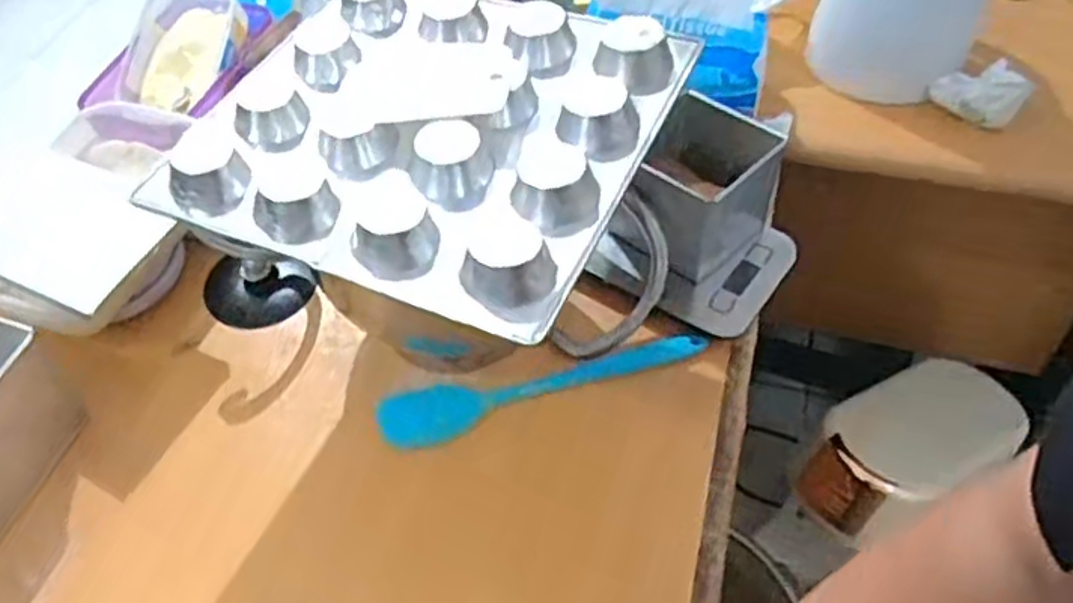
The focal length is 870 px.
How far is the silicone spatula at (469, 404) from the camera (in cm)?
70.6
